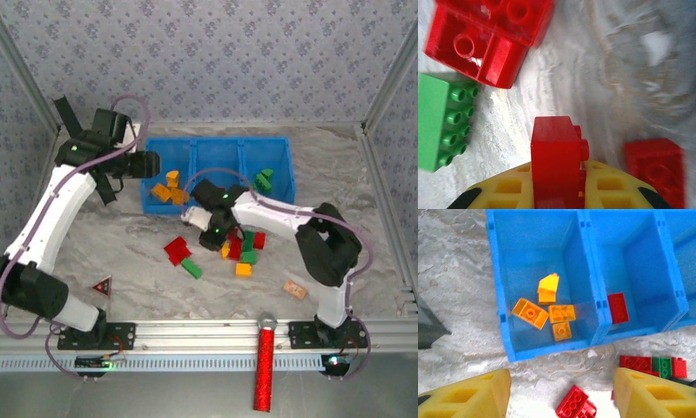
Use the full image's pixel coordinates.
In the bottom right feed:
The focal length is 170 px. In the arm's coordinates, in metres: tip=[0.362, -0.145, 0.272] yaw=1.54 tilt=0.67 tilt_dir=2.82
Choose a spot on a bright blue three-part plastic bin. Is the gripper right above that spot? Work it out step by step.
Bright blue three-part plastic bin: at (500, 296)
Spot straight below the gripper: (535, 357)
Gap right in the image ≈ -0.054 m
Gap up in the image ≈ 0.085 m
Image right, in the arm's axes = (cos(yaw), sin(yaw)) = (cos(1.54), sin(1.54)) = (0.031, 1.000)
Image up, in the arm's axes = (-sin(yaw), cos(yaw)) = (-1.000, 0.031)
Move = gap right * image right + gap up * image up = -0.054 * (0.031, 1.000) + 0.085 * (-1.000, 0.031) = (-0.087, -0.051) m
Goal = tip + move = (0.362, -0.145) + (-0.087, -0.051) = (0.275, -0.196) m
Length of the move = sqrt((-0.087)^2 + (-0.051)^2) = 0.101 m
Lined up (within 0.02 m)? 0.101 >= 0.02, so no
